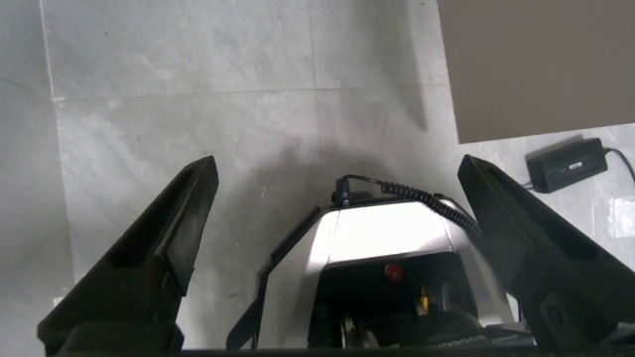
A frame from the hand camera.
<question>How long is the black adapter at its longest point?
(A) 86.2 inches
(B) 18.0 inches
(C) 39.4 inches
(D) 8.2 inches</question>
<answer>D</answer>
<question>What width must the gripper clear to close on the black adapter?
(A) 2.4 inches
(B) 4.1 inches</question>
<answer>B</answer>
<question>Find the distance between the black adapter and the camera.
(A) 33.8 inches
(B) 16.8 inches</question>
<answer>A</answer>
